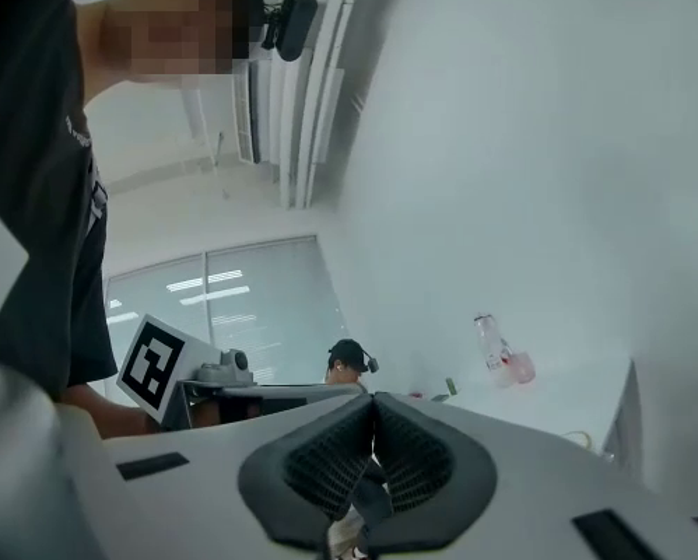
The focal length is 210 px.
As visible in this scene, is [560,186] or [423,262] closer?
[560,186]

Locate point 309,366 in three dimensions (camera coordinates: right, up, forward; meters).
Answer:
(-0.324, -0.684, 1.617)

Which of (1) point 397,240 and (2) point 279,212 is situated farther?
(2) point 279,212

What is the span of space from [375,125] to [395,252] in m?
0.900

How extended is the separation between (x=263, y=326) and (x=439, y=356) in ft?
4.489

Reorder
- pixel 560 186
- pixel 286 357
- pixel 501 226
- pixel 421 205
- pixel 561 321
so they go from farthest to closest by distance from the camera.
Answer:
pixel 286 357
pixel 421 205
pixel 501 226
pixel 561 321
pixel 560 186

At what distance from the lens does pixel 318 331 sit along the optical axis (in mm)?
1752

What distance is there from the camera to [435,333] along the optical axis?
42.00 inches

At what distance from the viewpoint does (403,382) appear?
1.477 m

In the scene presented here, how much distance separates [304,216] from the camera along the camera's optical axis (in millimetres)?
2237

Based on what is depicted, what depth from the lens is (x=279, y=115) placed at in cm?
141.9

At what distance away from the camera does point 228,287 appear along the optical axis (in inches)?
70.04

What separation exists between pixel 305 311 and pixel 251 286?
1.776 ft

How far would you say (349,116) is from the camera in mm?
1627

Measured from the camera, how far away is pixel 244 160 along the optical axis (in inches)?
69.16

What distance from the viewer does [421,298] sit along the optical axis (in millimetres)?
1143

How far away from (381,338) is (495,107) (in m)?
1.654

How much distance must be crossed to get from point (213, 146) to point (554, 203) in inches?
111.54

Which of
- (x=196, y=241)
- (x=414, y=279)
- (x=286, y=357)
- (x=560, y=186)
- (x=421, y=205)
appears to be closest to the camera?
(x=560, y=186)

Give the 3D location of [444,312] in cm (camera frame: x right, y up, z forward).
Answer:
(47.5, -16.4, 98.1)

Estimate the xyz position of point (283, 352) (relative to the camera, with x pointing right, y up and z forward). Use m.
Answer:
(-0.537, -0.573, 1.631)

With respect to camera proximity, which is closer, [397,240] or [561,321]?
[561,321]

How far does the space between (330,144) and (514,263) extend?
2.277 meters
